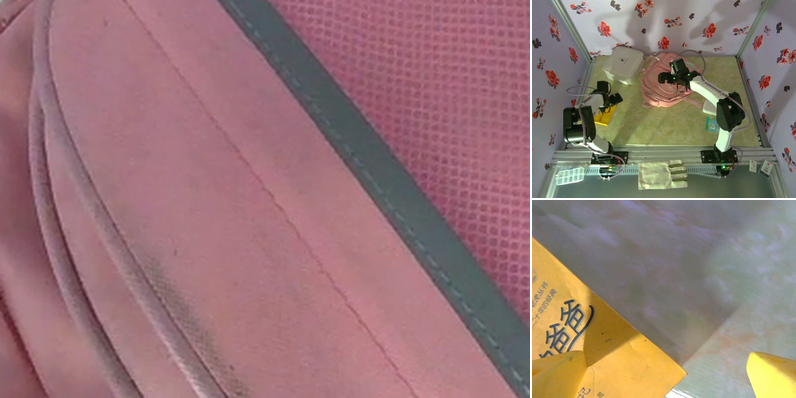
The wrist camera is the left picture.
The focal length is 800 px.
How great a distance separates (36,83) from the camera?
0.210 m

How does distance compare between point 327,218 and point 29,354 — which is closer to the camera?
point 327,218

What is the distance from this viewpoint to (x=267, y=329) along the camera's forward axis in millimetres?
177

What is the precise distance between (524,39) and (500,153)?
25mm

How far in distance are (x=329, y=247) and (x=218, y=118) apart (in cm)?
4.0

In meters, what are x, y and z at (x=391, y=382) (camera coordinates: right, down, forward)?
(0.026, 0.037, 0.168)

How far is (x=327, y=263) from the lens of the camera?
17.2 centimetres

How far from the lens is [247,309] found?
0.585 ft

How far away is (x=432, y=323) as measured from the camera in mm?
164

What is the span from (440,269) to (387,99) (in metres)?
0.038

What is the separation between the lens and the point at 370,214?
0.169m

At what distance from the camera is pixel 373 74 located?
173 millimetres

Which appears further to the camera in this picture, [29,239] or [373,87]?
[29,239]

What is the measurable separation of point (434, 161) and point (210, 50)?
6.0cm

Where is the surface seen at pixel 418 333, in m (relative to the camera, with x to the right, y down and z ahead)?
(0.031, 0.027, 0.165)

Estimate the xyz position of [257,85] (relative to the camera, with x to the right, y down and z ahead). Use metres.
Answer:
(-0.001, -0.026, 0.182)

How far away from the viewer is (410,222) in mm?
166

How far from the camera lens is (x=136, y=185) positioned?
19.0cm

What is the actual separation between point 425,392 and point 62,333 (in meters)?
0.101

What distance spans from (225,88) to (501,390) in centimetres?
8.8

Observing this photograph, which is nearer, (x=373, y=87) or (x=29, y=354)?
(x=373, y=87)
